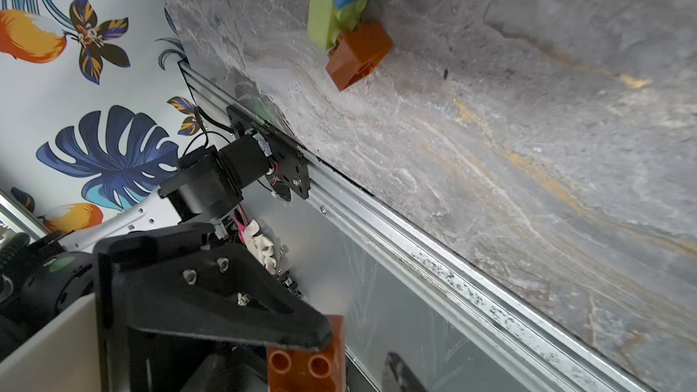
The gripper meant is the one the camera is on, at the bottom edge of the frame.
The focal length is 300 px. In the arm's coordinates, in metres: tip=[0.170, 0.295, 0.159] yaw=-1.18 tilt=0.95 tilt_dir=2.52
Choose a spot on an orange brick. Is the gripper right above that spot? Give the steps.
Orange brick: at (306, 377)
Spot straight below the gripper: (535, 143)
Gap right in the picture ~ -0.001 m
Gap up in the picture ~ -0.020 m
Picture right, in the arm's axes = (cos(yaw), sin(yaw)) = (cos(-1.18), sin(-1.18)) = (0.381, -0.925)
Picture up, in the arm's axes = (-sin(yaw), cos(yaw)) = (0.925, 0.381)
Move = gap right * picture right + gap up * picture up = -0.001 * (0.381, -0.925) + (-0.020) * (0.925, 0.381) = (-0.019, -0.007) m
New position = tip + move = (0.170, 0.295) + (-0.019, -0.007) = (0.151, 0.288) m
Length of the move = sqrt((-0.019)**2 + (-0.007)**2) = 0.02025 m
Lined up (within 0.02 m)? 0.02025 >= 0.02, so no
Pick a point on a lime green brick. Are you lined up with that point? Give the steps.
Lime green brick: at (331, 20)
Spot straight below the gripper: (535, 143)
Gap right in the picture ~ -0.126 m
Gap up in the picture ~ 0.025 m
Picture right, in the arm's axes = (cos(yaw), sin(yaw)) = (cos(-1.18), sin(-1.18)) = (0.381, -0.925)
Picture up, in the arm's axes = (-sin(yaw), cos(yaw)) = (0.925, 0.381)
Move = gap right * picture right + gap up * picture up = -0.126 * (0.381, -0.925) + 0.025 * (0.925, 0.381) = (-0.025, 0.126) m
New position = tip + move = (0.170, 0.295) + (-0.025, 0.126) = (0.145, 0.421) m
Length of the move = sqrt((-0.025)**2 + 0.126**2) = 0.128 m
Lined up (within 0.02 m)? 0.128 >= 0.02, so no
